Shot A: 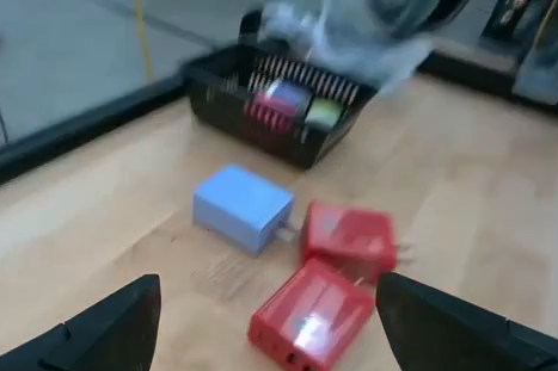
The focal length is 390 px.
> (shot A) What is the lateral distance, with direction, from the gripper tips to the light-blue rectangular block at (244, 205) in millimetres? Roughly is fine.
2 to the left
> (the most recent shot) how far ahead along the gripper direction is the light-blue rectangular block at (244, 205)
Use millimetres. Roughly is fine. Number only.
145
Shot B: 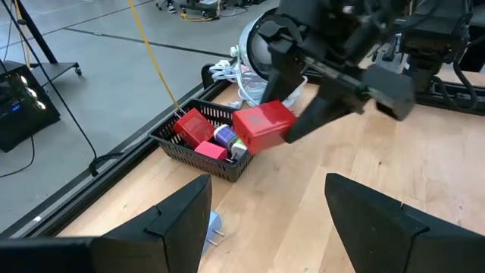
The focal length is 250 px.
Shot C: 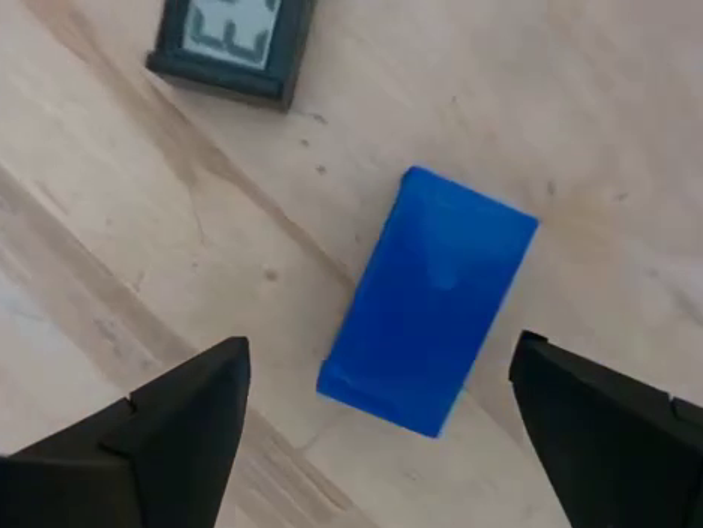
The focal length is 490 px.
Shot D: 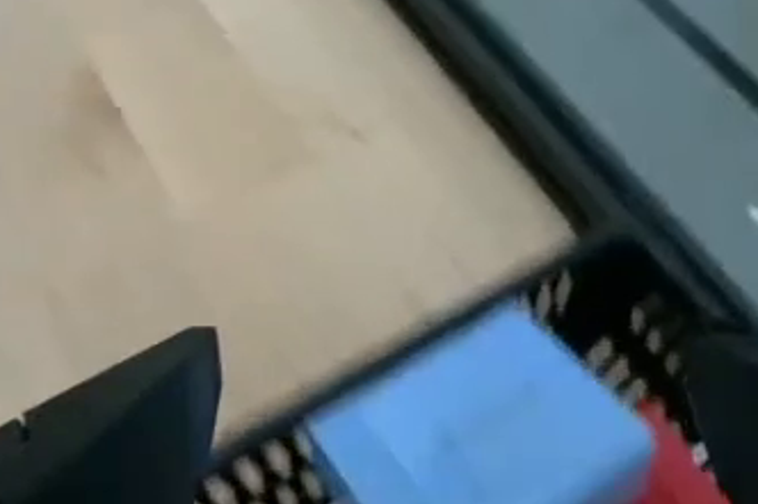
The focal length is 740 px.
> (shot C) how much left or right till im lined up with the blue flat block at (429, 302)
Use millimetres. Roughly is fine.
14 to the right
